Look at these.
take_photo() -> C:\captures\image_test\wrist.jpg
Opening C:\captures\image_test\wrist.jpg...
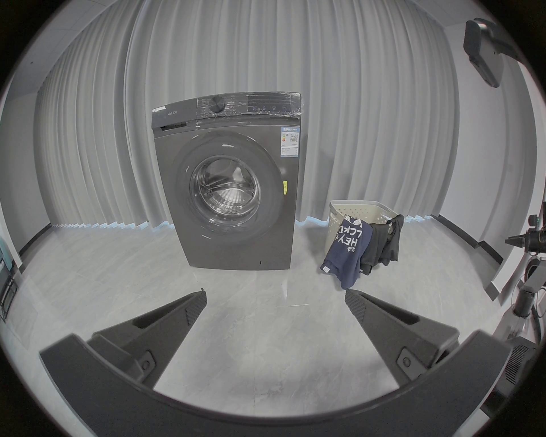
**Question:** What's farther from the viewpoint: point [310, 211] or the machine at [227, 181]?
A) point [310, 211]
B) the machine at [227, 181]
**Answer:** A

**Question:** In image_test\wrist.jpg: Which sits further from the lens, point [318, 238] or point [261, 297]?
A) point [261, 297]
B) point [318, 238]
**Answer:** B

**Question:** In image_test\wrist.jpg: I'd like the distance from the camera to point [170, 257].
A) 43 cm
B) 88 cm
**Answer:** B

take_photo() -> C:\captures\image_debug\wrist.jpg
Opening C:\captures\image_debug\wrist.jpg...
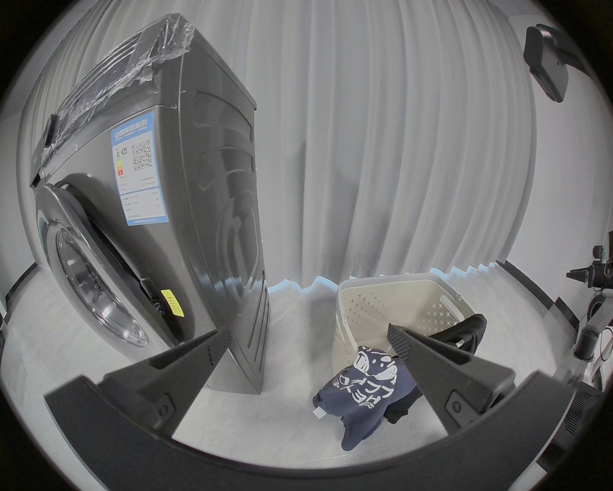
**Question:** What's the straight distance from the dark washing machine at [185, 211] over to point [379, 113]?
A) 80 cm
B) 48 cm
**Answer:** A

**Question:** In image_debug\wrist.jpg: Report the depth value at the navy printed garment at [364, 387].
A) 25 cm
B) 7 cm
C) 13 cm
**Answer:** A

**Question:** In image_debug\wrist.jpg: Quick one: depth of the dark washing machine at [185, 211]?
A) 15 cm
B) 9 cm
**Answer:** A

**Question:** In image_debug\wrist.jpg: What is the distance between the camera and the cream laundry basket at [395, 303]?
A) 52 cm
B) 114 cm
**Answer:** A

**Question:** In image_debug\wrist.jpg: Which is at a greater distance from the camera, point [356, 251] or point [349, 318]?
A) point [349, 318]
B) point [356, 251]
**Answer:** B

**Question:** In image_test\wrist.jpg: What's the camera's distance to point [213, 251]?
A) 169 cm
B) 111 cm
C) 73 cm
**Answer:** C

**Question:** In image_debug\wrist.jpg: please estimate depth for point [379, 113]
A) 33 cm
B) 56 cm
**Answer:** B

